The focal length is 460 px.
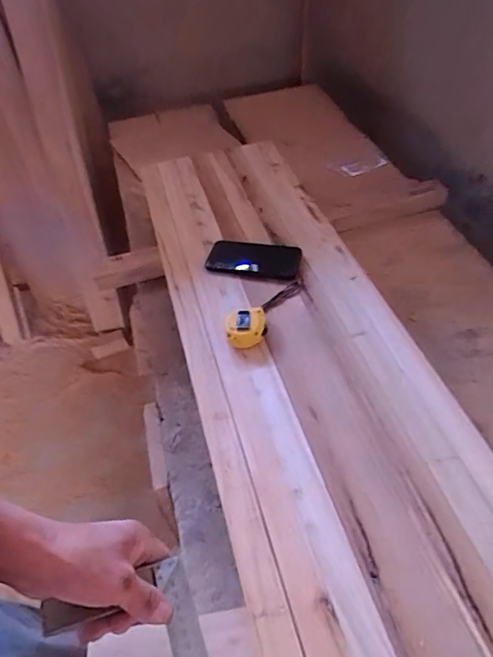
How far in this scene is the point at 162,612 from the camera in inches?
15.56

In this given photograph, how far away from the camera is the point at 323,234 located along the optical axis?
0.867 meters

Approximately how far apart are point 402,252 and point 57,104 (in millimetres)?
1220

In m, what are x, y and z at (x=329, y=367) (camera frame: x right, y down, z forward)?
(0.113, 0.053, 0.620)

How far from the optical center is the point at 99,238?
5.592ft

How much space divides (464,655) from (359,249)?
0.723 metres

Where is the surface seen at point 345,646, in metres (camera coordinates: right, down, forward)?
(0.090, 0.288, 0.414)

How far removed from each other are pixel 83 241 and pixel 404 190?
1.194 metres

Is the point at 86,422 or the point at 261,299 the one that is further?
the point at 86,422

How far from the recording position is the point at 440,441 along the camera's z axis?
536 millimetres

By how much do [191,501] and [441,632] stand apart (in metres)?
0.326

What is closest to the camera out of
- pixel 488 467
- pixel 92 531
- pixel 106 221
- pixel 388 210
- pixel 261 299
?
pixel 92 531

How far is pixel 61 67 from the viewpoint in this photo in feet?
4.638

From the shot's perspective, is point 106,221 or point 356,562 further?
point 106,221

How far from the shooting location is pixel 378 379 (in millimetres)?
610

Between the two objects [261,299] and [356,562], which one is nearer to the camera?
[356,562]

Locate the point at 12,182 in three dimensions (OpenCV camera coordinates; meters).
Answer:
(-0.837, -0.524, 1.635)

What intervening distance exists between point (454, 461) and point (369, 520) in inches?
4.83

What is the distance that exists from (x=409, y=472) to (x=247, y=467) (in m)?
0.185

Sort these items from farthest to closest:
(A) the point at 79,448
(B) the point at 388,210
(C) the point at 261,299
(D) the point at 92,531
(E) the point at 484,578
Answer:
(A) the point at 79,448, (B) the point at 388,210, (C) the point at 261,299, (E) the point at 484,578, (D) the point at 92,531

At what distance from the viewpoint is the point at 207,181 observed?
108.2 centimetres

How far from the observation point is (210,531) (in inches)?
23.08

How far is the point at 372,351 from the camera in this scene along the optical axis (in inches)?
25.26
